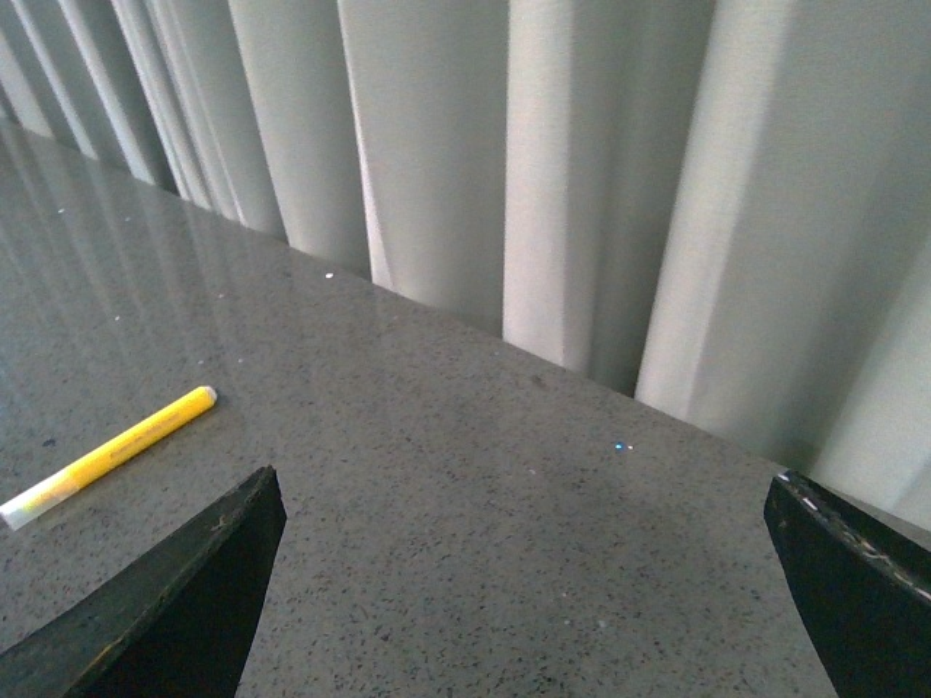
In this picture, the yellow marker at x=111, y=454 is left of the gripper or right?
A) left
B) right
A)
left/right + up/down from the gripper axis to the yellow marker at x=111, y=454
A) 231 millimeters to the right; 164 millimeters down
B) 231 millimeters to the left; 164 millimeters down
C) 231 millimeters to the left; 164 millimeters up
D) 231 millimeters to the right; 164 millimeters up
B)
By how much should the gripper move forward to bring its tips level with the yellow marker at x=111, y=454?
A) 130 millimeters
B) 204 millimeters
B)
